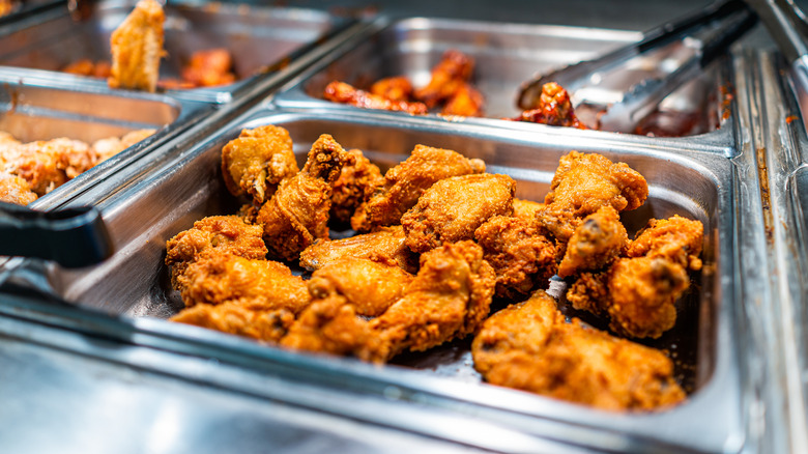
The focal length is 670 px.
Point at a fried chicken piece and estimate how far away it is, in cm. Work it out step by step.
Location: (571, 361)
Edges: (478, 334), (683, 392)
Span in the image = sqrt((683 - 478)^2 + (392 - 334)^2) = 213 px
Physical span: about 9.8 cm
Distance from the camera = focal length * physical span / span in the image = 670 * 9.8 / 213 = 30.8 cm
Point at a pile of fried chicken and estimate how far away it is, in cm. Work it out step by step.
Location: (443, 266)
Edges: (174, 237), (680, 295)
Span in the image = sqrt((680 - 174)^2 + (295 - 237)^2) = 509 px
Physical span: about 27.2 cm
Distance from the camera = focal length * physical span / span in the image = 670 * 27.2 / 509 = 35.8 cm
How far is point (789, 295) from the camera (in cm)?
30.3
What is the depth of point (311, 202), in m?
0.410
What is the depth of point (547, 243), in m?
0.376
